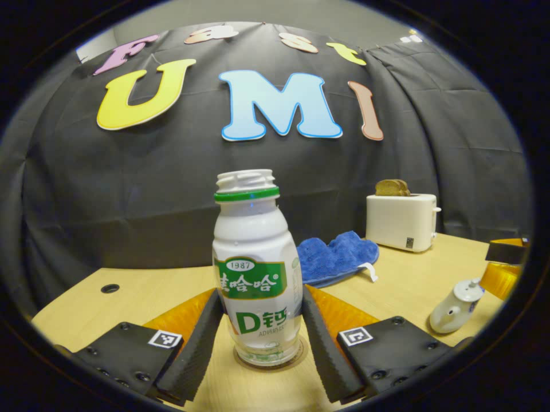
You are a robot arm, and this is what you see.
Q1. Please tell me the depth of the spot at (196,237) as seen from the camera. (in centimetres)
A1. 40.6

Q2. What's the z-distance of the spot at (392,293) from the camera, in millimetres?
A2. 243

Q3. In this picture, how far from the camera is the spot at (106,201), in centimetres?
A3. 32.1

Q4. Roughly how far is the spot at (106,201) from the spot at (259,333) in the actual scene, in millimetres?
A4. 491

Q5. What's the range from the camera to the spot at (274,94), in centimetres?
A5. 42.3

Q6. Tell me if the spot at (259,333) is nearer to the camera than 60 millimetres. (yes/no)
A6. No.

